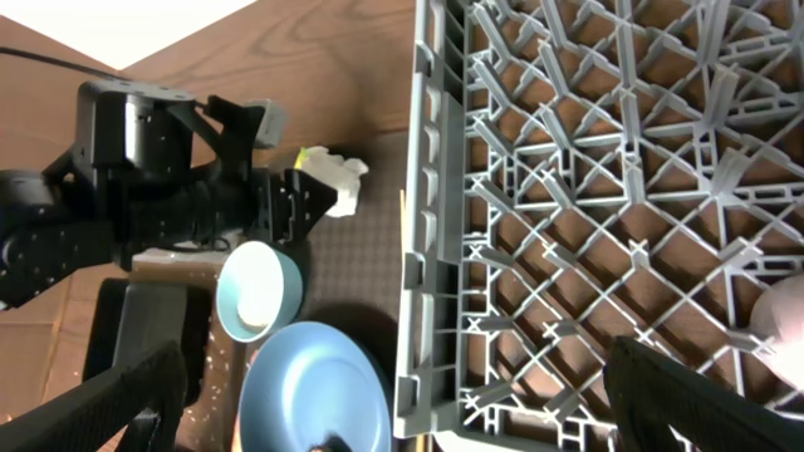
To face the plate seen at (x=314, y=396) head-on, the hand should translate 0.096 metres to the left and 0.298 metres down.
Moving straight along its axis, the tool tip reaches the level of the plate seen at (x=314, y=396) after 0.266 metres.
